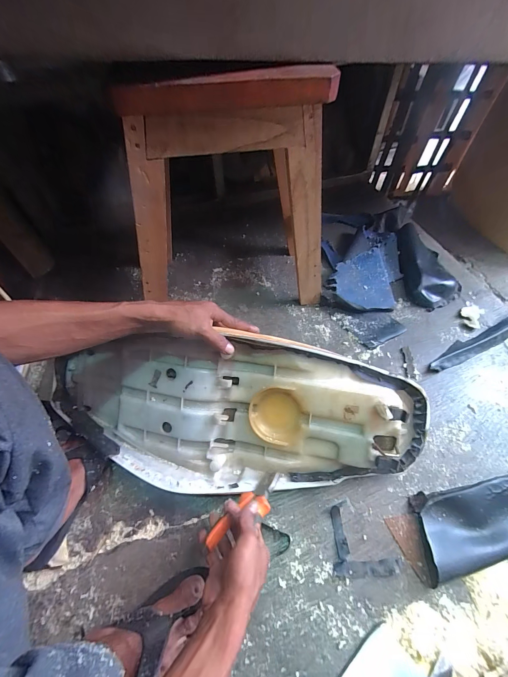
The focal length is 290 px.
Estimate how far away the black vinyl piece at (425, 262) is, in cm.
81.9
